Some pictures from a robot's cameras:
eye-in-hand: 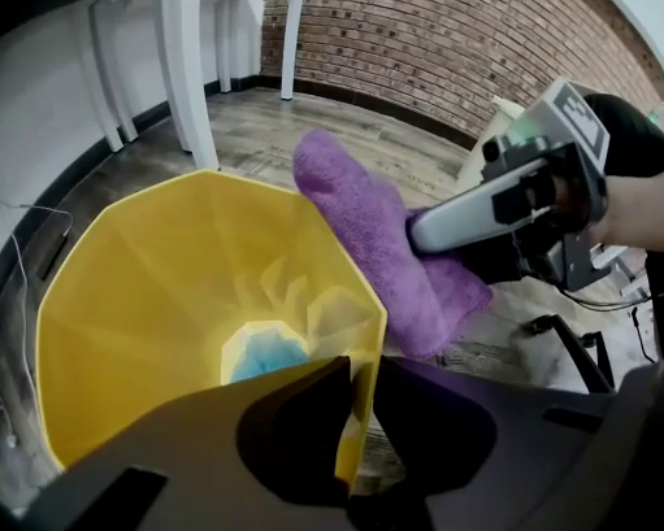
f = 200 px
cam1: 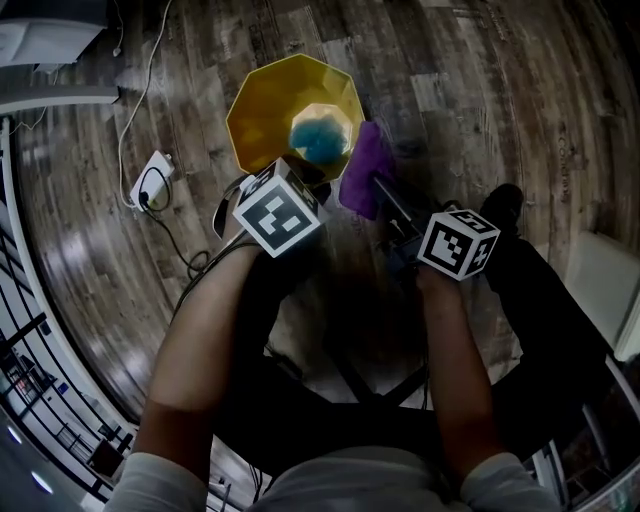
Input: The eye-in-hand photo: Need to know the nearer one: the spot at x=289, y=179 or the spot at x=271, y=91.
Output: the spot at x=289, y=179
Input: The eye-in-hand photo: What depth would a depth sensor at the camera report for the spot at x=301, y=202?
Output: 13.4 centimeters
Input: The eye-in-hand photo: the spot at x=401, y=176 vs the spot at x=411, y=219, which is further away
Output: the spot at x=401, y=176
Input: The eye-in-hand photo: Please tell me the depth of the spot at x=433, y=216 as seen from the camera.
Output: 10.0 centimeters
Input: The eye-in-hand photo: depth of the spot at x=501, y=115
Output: 42.2 centimeters
